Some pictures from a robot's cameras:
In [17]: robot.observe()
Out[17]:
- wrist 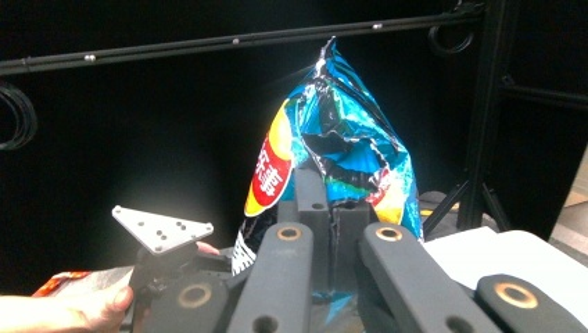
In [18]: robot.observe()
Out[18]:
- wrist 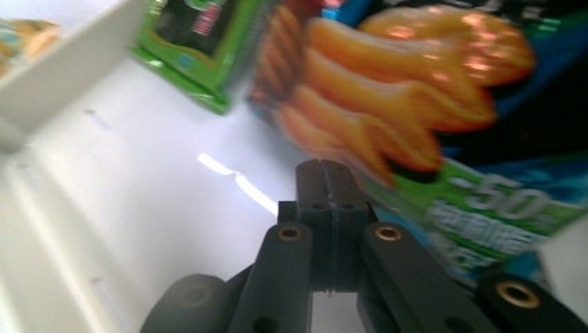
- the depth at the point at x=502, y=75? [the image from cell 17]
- about 47.7 inches
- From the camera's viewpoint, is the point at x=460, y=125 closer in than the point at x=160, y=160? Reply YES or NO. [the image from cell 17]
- NO
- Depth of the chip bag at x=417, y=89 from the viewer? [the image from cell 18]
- about 2.9 inches
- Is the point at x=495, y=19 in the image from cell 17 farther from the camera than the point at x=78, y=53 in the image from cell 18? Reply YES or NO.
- YES
